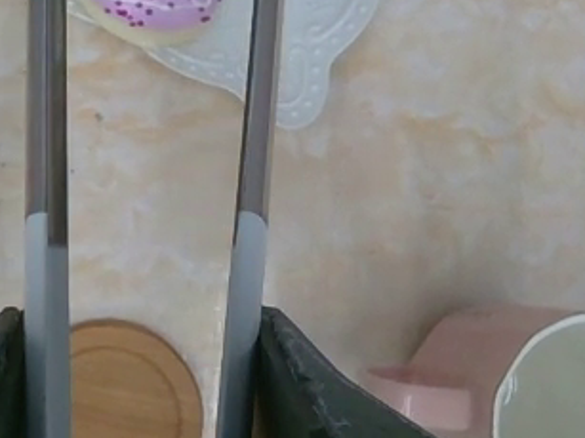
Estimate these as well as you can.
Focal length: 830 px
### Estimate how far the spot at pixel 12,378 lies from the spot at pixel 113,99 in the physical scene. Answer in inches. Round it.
approx. 12 inches

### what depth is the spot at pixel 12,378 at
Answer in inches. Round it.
approx. 4 inches

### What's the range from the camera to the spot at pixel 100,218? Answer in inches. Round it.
approx. 15 inches

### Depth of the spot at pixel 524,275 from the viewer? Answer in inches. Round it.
approx. 17 inches

